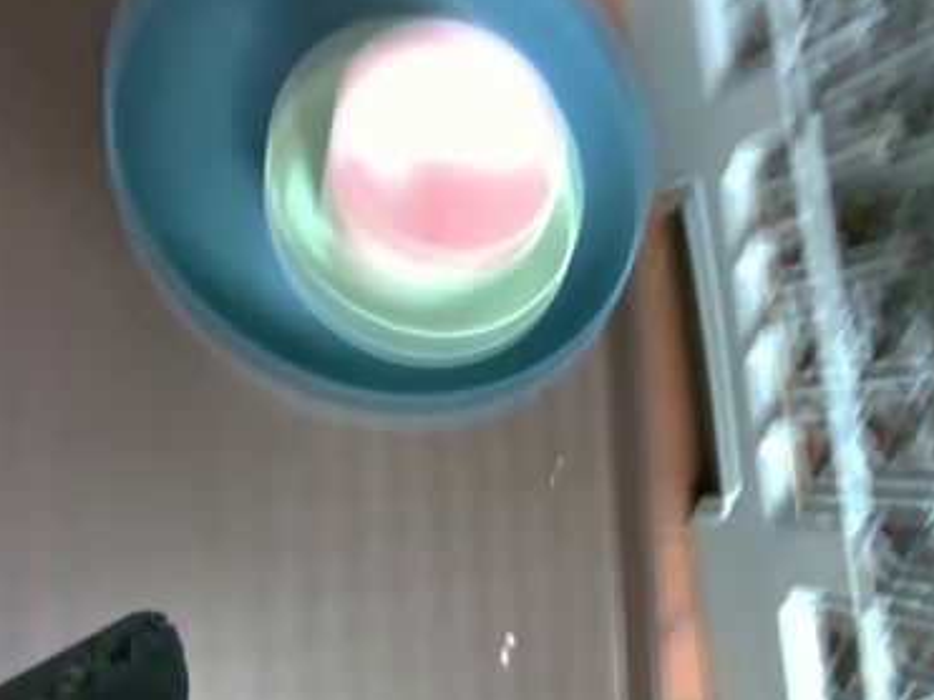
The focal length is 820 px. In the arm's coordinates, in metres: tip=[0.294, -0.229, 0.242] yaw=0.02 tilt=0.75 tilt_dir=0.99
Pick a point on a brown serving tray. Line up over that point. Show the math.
Brown serving tray: at (64, 482)
Spot straight below the gripper: (253, 526)
Error right in the picture ≈ -0.065 m
Error up in the picture ≈ 0.015 m
Picture right, in the arm's axes = (cos(yaw), sin(yaw)) = (cos(0.02), sin(0.02)) = (1.000, 0.020)
Picture up, in the arm's axes = (-sin(yaw), cos(yaw)) = (-0.020, 1.000)
Move = error right × picture right + error up × picture up = -0.065 × (1.000, 0.020) + 0.015 × (-0.020, 1.000) = (-0.065, 0.014) m
New position = tip + move = (0.294, -0.229) + (-0.065, 0.014) = (0.229, -0.215) m
Length of the move = √((-0.065)² + 0.014²) = 0.066 m
Already lined up (within 0.02 m)? 0.066 ≥ 0.02, so no
